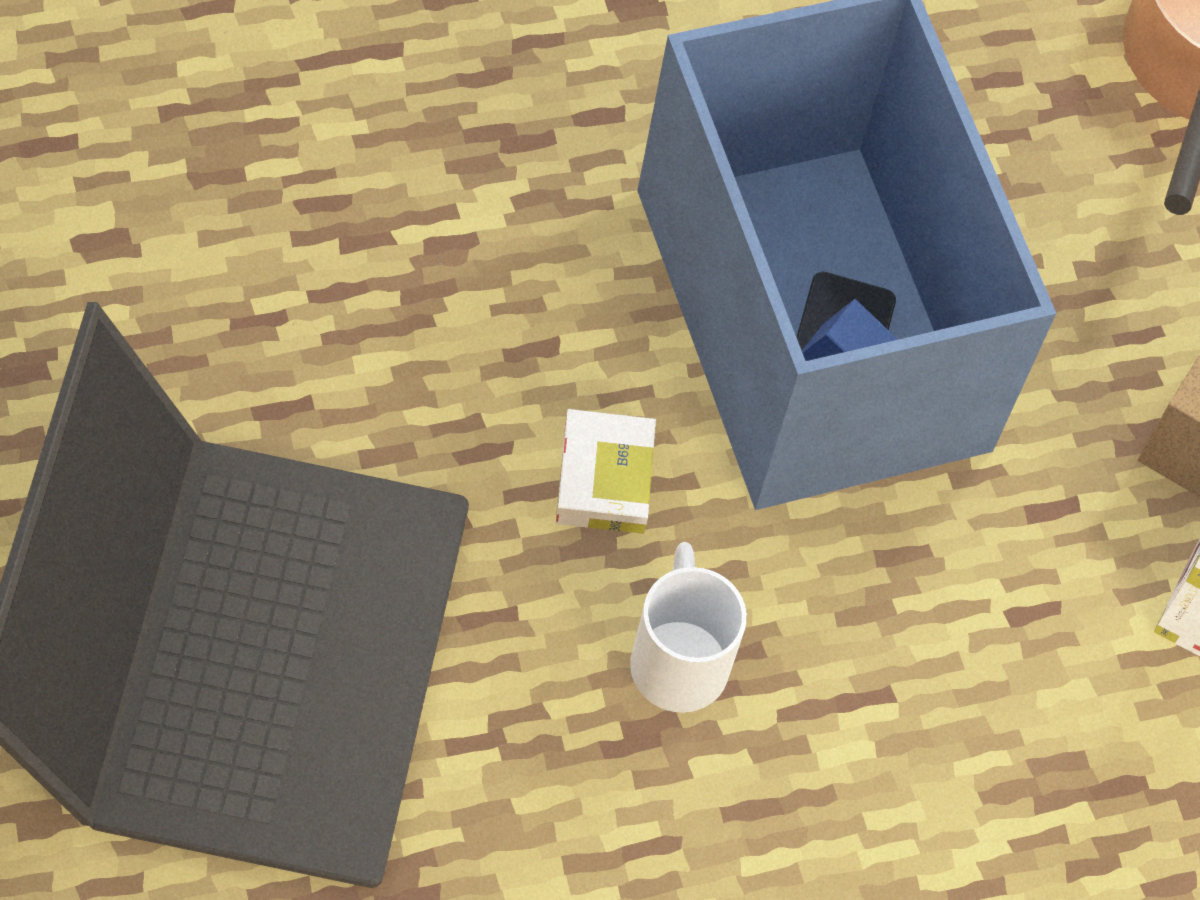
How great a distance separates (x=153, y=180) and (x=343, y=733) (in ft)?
1.655

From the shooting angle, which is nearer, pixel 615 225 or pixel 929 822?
pixel 929 822

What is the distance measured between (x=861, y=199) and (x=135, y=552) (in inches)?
26.58

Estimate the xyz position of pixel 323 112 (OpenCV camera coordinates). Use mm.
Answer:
(-226, -276, 2459)

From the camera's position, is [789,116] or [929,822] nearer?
[929,822]

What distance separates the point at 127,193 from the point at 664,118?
0.439 m

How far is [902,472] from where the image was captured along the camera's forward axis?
2.353 meters

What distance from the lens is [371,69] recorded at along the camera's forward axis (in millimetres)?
2483

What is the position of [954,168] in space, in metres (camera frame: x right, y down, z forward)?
(0.269, -0.214, 2.286)

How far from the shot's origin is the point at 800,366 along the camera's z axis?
213.8 centimetres

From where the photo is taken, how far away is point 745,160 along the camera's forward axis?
2446 mm

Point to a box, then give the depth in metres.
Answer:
(606, 471), 2.299 metres

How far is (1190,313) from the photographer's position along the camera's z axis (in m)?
2.449

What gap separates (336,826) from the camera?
2.167 metres

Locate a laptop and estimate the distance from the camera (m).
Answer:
[217, 631], 2.227 m

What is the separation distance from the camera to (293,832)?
2162mm

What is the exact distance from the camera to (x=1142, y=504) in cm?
236.4

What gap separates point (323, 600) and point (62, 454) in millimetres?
251
